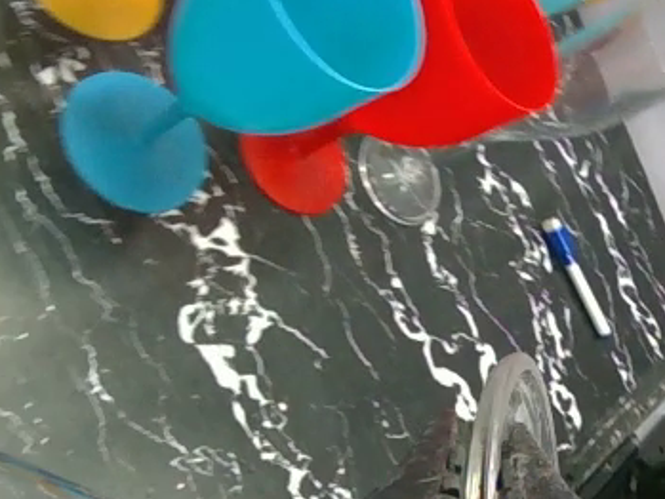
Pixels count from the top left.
1. Roughly how far is the spot at 599,160 from the spot at 387,345 in the actual scene? A rough figure will do.
About 34 centimeters
2. Which is the far one, the spot at 387,345 or the spot at 159,399?
The spot at 387,345
3. So how far away from us is the spot at 507,23 in this picture? A rough figure will do.
About 43 centimeters
4. Ranking the spot at 181,450 and the spot at 286,59 by distance from the camera, which comes out farther?
The spot at 181,450
